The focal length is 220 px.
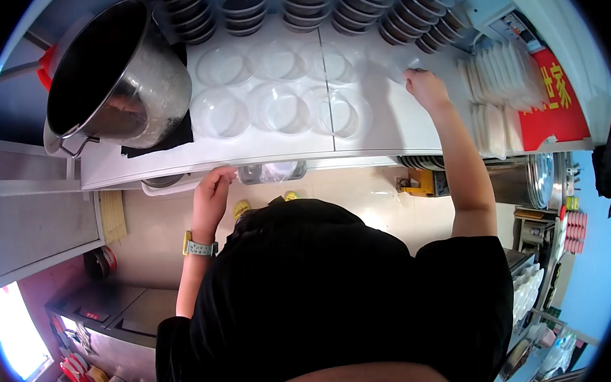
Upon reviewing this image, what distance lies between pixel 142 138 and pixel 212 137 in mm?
151

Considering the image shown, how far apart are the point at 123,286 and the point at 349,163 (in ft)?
5.604

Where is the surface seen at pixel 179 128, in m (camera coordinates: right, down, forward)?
(-0.268, -0.135, 0.393)

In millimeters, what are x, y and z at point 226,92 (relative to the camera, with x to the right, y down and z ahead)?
(-170, -213, 414)

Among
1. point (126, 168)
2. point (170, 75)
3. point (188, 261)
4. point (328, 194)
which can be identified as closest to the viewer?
point (170, 75)

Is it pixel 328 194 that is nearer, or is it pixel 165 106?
pixel 165 106

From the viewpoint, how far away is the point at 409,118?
18.79 inches

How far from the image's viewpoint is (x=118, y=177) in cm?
40.0

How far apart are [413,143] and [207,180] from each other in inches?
18.73

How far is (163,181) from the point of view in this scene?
69.4cm

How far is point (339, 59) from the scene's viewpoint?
0.440 meters

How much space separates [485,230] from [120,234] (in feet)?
5.884

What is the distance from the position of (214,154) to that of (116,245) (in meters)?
1.436

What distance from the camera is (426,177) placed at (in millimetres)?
1131

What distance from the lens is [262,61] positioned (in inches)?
16.51

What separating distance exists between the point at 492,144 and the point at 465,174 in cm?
30.4

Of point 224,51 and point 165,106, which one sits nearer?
point 165,106

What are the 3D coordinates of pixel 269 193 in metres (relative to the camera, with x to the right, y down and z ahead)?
(-0.235, 0.016, 1.394)

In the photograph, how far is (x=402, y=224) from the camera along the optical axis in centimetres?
153.4

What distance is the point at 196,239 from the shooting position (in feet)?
1.154

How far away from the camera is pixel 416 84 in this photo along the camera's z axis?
372 mm

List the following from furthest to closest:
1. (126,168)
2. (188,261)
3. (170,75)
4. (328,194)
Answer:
(328,194) → (126,168) → (188,261) → (170,75)

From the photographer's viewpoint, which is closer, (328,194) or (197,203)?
(197,203)
